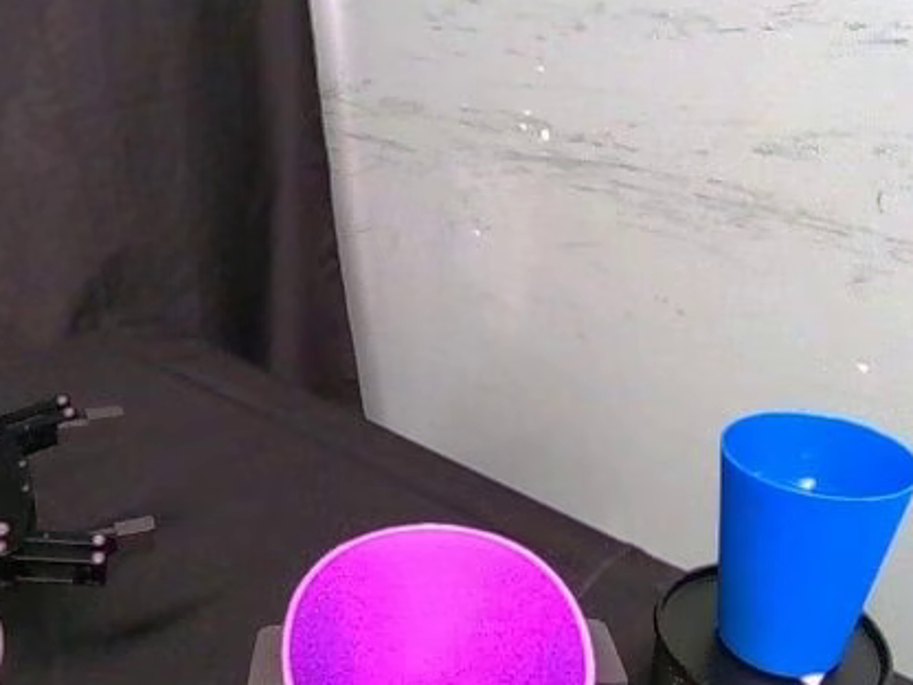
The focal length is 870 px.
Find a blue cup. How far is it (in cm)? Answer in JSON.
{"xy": [793, 558], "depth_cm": 28.4}
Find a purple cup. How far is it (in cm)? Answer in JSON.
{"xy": [437, 646], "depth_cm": 16.9}
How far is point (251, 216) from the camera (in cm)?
98.9
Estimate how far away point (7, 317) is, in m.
0.85
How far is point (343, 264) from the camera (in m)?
1.10
